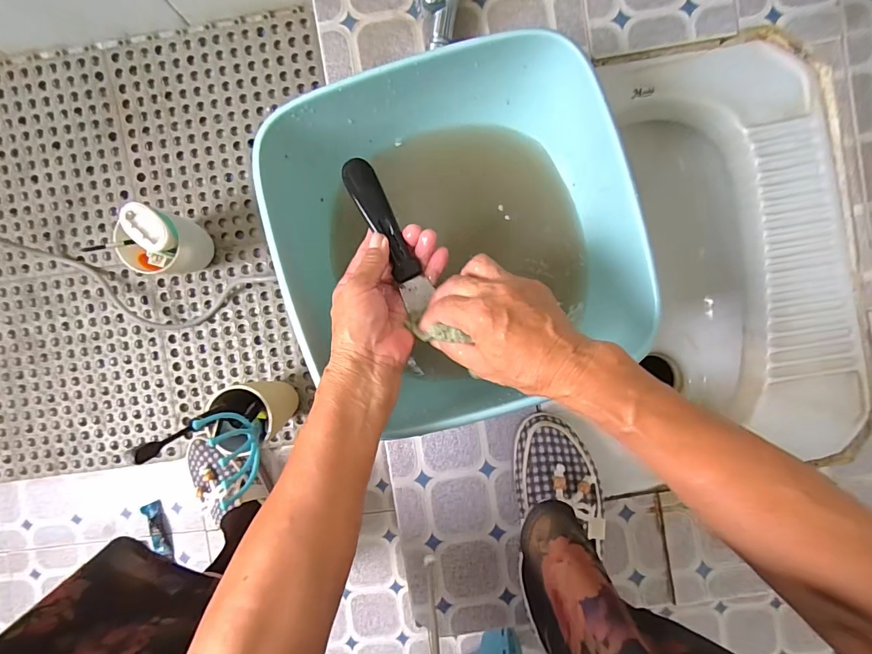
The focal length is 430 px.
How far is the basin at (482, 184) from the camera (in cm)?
42.6
